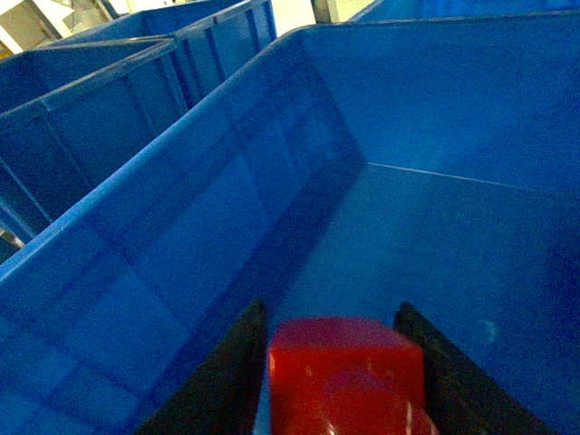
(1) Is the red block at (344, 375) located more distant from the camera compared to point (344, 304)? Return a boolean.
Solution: false
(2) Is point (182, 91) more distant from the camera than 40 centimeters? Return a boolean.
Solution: true
